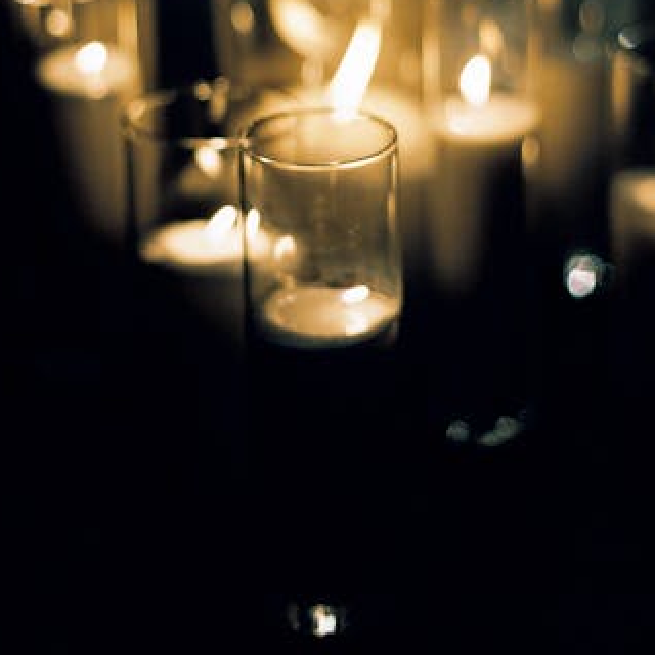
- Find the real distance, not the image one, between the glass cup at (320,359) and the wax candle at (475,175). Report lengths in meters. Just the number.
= 0.175
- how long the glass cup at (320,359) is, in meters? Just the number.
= 0.249
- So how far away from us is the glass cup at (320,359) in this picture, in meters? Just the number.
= 0.980
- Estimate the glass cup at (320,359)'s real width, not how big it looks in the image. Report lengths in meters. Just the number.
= 0.070
